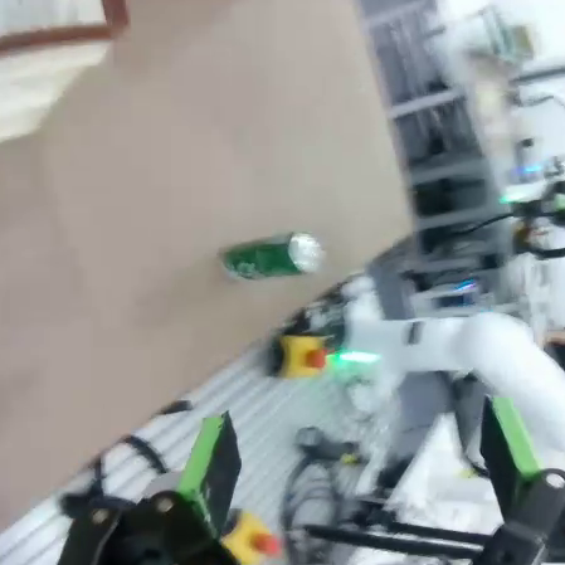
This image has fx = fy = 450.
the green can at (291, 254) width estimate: 47 mm
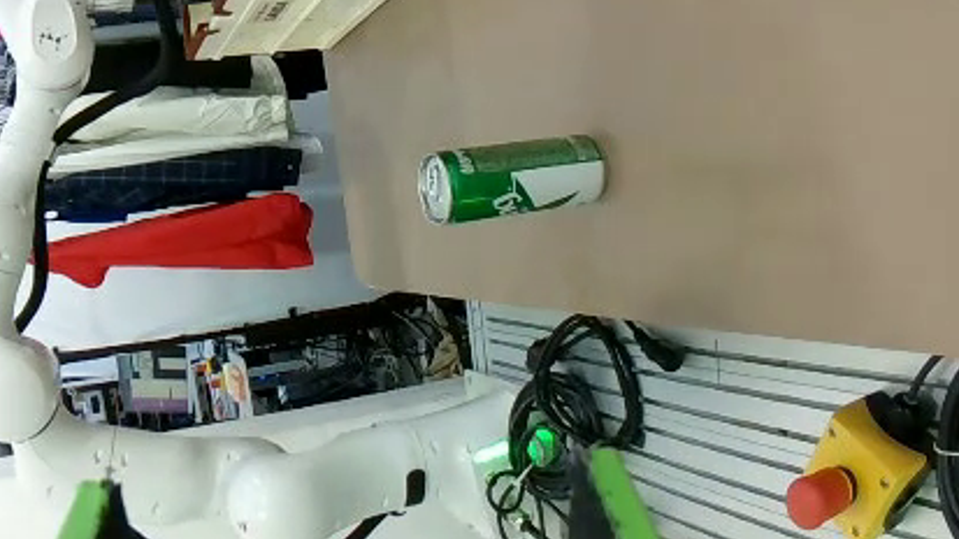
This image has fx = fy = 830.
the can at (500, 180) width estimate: 49 mm
